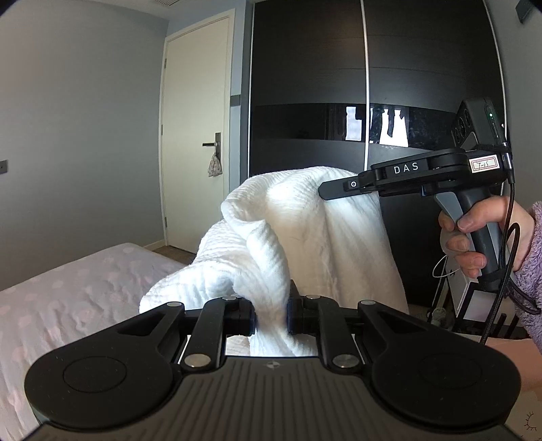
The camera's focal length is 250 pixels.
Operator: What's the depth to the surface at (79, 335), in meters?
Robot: Around 0.55 m.
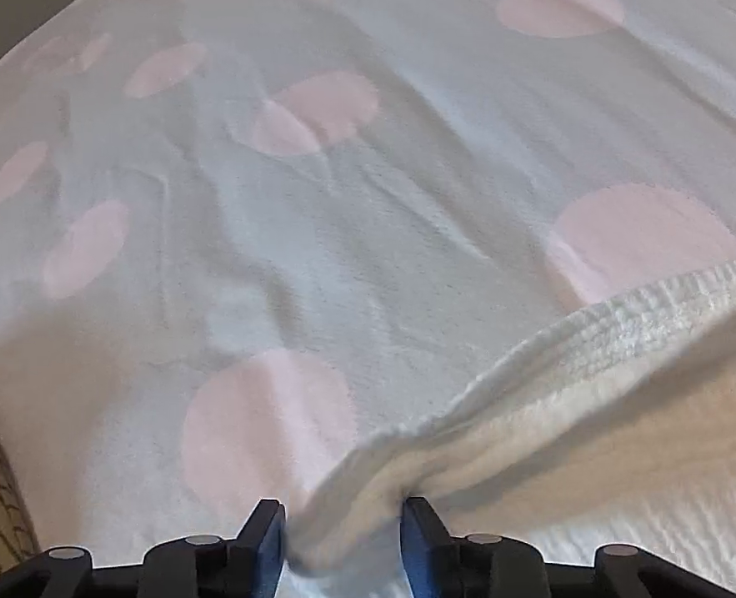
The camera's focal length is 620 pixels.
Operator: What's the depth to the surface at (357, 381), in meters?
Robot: Around 0.22 m.
